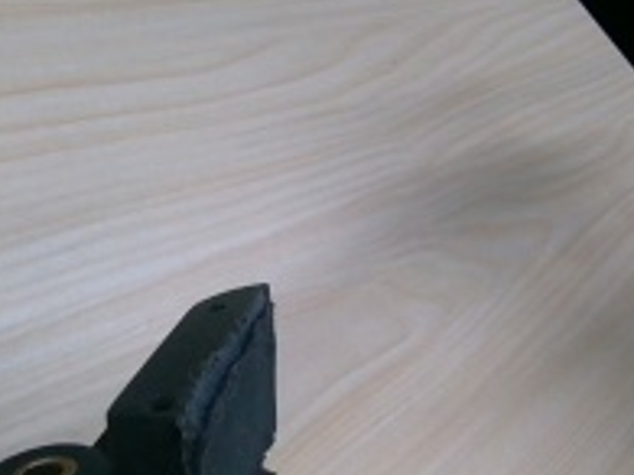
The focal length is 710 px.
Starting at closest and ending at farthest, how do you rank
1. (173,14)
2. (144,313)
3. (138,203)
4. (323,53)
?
(144,313) < (138,203) < (173,14) < (323,53)

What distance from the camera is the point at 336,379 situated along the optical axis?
24.7 centimetres

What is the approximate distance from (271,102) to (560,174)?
0.565 ft

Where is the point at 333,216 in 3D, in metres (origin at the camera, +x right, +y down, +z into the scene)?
(0.007, -0.008, 0.288)

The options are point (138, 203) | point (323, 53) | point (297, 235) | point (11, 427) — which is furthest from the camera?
point (323, 53)

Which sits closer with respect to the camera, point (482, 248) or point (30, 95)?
point (30, 95)

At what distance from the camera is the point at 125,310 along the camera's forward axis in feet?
0.748

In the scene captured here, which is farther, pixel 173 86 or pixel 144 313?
pixel 173 86

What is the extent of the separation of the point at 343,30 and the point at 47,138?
164mm

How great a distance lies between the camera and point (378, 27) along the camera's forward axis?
37.5cm

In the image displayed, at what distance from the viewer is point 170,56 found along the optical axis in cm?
29.5

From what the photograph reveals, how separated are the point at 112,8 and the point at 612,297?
0.865 ft

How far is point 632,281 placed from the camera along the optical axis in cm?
36.0

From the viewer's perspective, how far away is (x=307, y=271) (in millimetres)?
267

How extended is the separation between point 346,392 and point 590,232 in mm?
190

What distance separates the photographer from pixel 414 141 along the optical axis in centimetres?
33.8

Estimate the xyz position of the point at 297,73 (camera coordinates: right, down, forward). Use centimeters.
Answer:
(-0.7, -7.3, 32.6)

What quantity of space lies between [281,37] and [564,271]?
0.174 meters

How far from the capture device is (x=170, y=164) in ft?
0.877

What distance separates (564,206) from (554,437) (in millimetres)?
140

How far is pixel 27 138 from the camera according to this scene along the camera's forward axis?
9.73 inches

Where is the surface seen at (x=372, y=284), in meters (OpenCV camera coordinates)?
(0.022, 0.019, 0.278)

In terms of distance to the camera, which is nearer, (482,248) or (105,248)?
(105,248)
